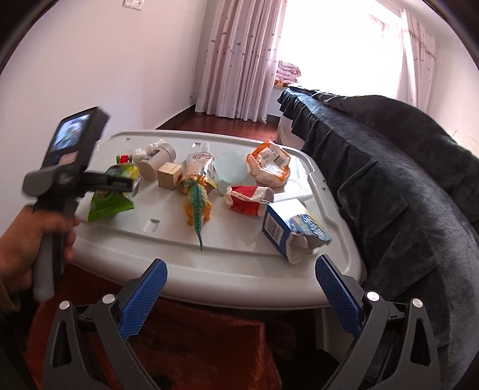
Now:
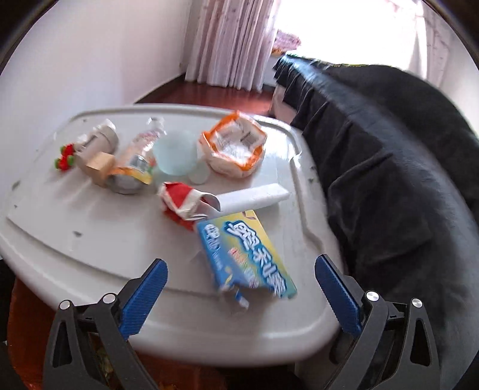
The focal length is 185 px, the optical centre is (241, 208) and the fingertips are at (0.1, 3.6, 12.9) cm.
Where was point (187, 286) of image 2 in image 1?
[259, 249]
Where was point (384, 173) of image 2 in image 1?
[373, 175]
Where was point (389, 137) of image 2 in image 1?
[376, 151]
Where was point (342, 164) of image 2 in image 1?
[345, 175]
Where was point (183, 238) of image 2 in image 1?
[248, 222]
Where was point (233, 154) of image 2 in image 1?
[272, 170]
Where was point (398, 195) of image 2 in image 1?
[384, 187]
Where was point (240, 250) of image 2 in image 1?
[297, 217]
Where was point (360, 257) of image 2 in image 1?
[365, 235]
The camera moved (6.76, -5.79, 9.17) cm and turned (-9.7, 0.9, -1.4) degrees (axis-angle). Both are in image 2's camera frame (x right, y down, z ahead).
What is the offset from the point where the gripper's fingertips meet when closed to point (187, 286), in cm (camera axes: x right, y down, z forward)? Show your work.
In image 1: (259, 249)
Lens distortion: too large to triangulate
Depth by eye ≈ 15.7 cm
Right of the camera ≈ -5.0 cm
Down from the camera ≈ 7.3 cm
Offset = (right, down, depth) - fingertips = (-5.0, 7.3, 15.7) - (0.1, 3.6, 12.9) = (-5.1, 3.7, 2.8) cm
Is that point where the fingertips would close? no
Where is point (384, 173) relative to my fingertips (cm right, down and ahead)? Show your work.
In image 1: (373, 175)
Lens distortion: noticeable, but triangulation still works here
Corrected for the turn = (373, 175) rotated by (9.7, -0.9, 1.4) degrees = (376, 145)
Disparity in y = 145 - 173 = -28 px
Pixels from centre = 145 - 208 = -63 px
Depth = (focal length · move down - pixels from centre · move ahead) / disparity = (185 · (-5.79) - (-63) · 9.17) / (-28) = (-1071.15 - (-577.71)) / (-28) = -493.44 / (-28) = 17.6 cm
Right of the camera ≈ 18.0 cm
Down from the camera ≈ -4.3 cm
Offset = (right, down, depth) - fingertips = (18.0, -4.3, 17.6) - (0.1, 3.6, 12.9) = (17.9, -7.9, 4.7) cm
Is that point where the fingertips would close? no
